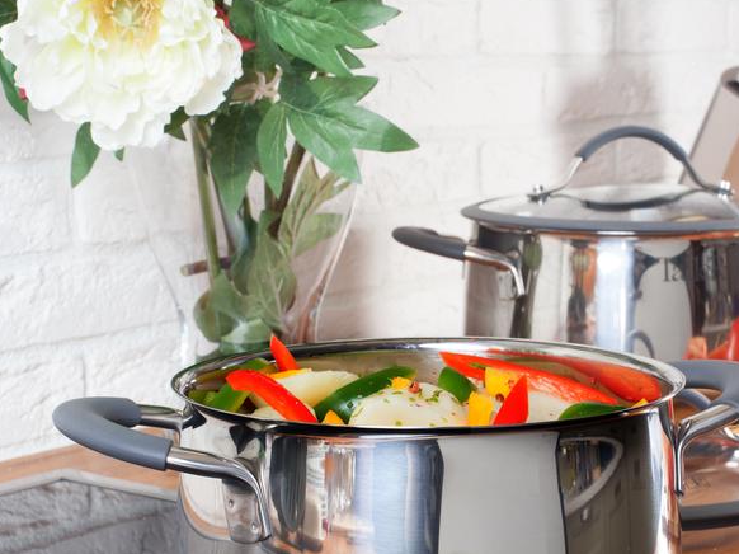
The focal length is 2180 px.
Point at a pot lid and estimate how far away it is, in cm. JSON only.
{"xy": [632, 201], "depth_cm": 140.6}
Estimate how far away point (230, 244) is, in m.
1.356
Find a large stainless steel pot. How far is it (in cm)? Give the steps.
Location: (424, 533)
Endpoints: (69, 436), (678, 527)
Apparent size = sqrt((678 - 69)**2 + (527 - 436)**2) = 616 px
Real size ~ 29.0 cm
Depth = focal length * real size / apparent size = 2180 * 29.0 / 616 = 102.6 cm
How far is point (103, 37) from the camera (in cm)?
122.1
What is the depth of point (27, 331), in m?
1.389
